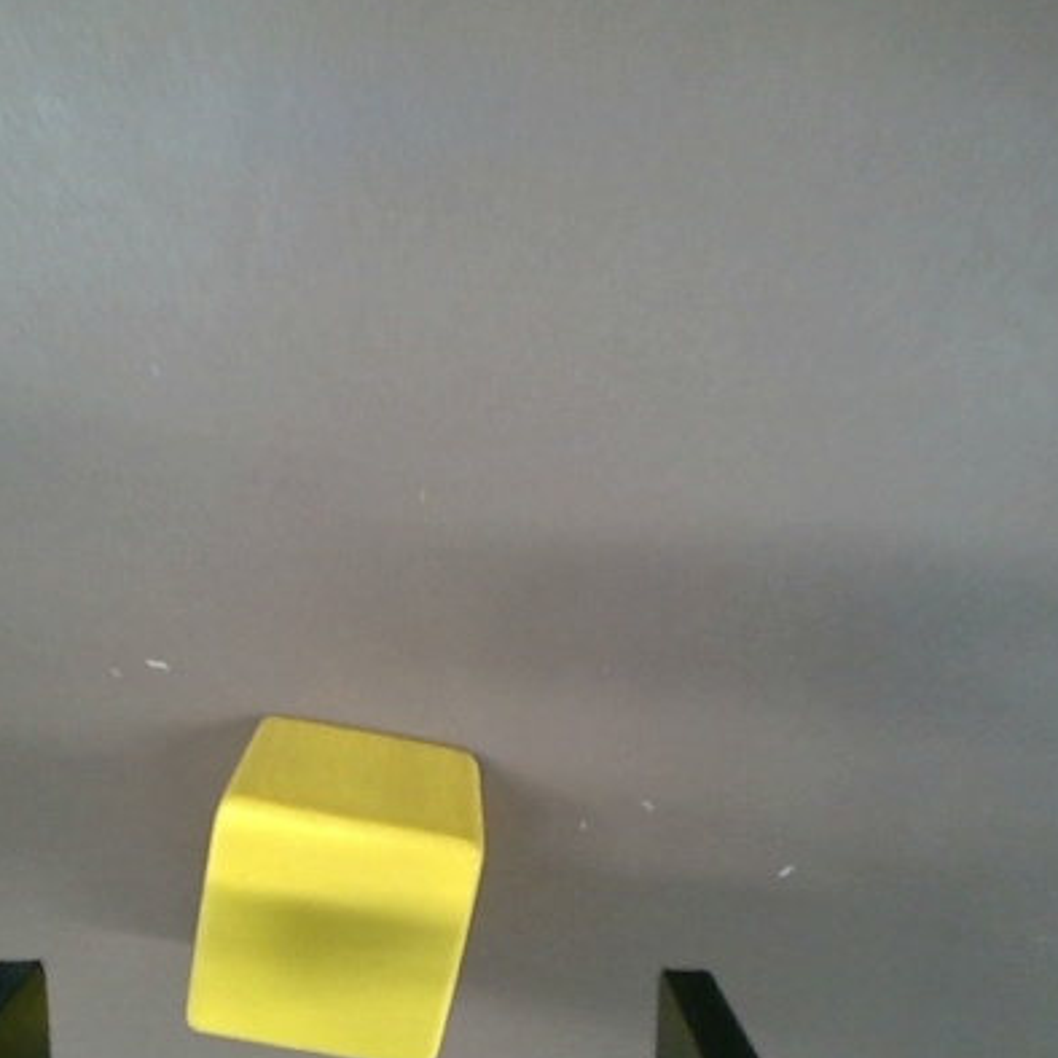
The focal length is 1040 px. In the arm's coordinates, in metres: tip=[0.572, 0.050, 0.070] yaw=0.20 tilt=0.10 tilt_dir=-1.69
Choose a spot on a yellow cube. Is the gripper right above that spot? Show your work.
Yellow cube: pixel (350, 833)
Where the gripper would land: (375, 911)
Gap right in the picture: about -0.005 m
Gap up in the picture: about 0.015 m
Picture right, in the arm's axes = (cos(yaw), sin(yaw)) = (cos(0.20), sin(0.20)) = (0.980, 0.199)
Picture up, in the arm's axes = (-sin(yaw), cos(yaw)) = (-0.199, 0.980)
Move = gap right * picture right + gap up * picture up = -0.005 * (0.980, 0.199) + 0.015 * (-0.199, 0.980) = (-0.008, 0.014) m
Target = tip + move = (0.572, 0.050) + (-0.008, 0.014) = (0.564, 0.064) m
Length of the move = sqrt((-0.008)^2 + 0.014^2) = 0.016 m
Lined up (within 0.02 m)? 0.016 < 0.02, so yes
